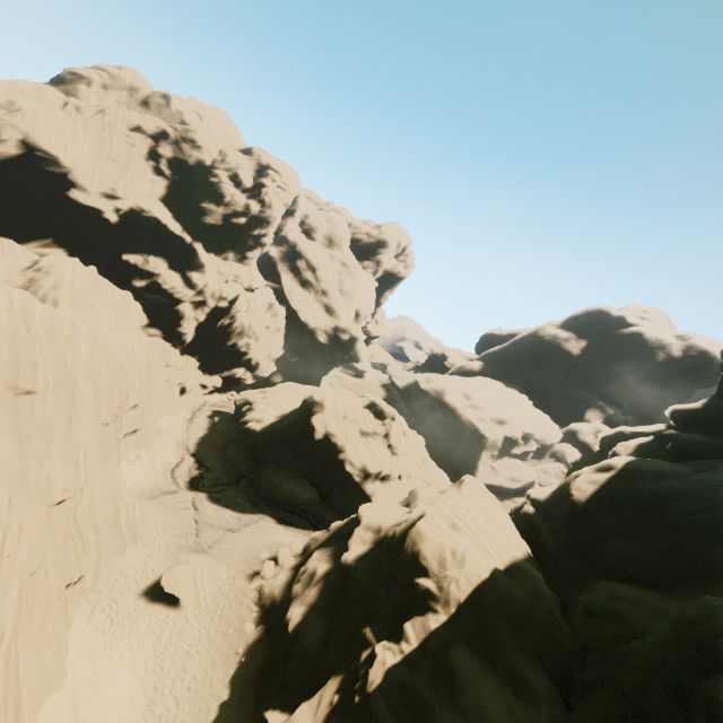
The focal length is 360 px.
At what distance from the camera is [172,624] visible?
70.8ft

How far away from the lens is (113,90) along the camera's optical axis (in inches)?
1984

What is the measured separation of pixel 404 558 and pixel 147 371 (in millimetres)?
29414

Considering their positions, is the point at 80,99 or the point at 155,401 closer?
the point at 155,401

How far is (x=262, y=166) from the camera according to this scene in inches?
2283

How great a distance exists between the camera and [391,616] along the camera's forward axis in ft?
62.5

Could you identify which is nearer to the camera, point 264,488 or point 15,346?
point 15,346

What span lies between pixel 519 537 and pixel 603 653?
10.2m

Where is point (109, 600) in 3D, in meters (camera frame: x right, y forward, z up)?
(-14.94, 21.39, -14.14)

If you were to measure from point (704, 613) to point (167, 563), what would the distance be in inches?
1136

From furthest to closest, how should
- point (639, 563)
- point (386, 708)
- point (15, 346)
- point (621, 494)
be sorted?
point (621, 494), point (15, 346), point (639, 563), point (386, 708)

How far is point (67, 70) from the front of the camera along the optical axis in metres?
47.2

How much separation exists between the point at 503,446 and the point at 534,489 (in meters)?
27.5

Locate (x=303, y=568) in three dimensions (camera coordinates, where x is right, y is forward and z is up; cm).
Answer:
(-405, 2516, -1443)

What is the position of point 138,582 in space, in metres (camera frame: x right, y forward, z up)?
(-14.28, 23.14, -14.14)

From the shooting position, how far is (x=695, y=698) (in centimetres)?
1120

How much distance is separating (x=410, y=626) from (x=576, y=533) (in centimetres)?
1549

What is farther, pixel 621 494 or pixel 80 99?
pixel 80 99

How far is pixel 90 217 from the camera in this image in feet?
149

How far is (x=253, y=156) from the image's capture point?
195ft

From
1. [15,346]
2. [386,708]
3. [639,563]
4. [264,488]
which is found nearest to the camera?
[386,708]

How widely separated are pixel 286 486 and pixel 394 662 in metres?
22.2

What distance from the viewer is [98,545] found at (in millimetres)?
22438
